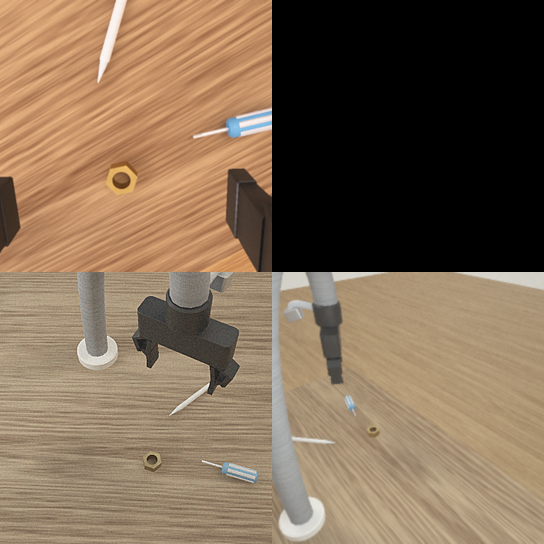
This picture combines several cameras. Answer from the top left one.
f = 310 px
Range to the nut located at (119, 185)? (Unit: cm) Leave out the unit. Answer: 35.5
I want to know how far the pen located at (111, 35) is from the camera. (Unit: cm) Leave out the unit. Answer: 31.3
In this picture, how far from the camera is the surface at (163, 33)? (Unit: cm) Leave out the unit. Answer: 32.2
Tell me the distance from the viewpoint to the screwdriver located at (253, 122). (Unit: cm) Leave out the unit. Answer: 32.2
Check which of the surface at (115, 240) and the surface at (239, 42) is farther from the camera. Answer: surface at (115, 240)
Measure the straight-line distance from the surface at (80, 147) to the nut located at (119, 185). (Unit: cm) Leave out the unit. Answer: 6.2
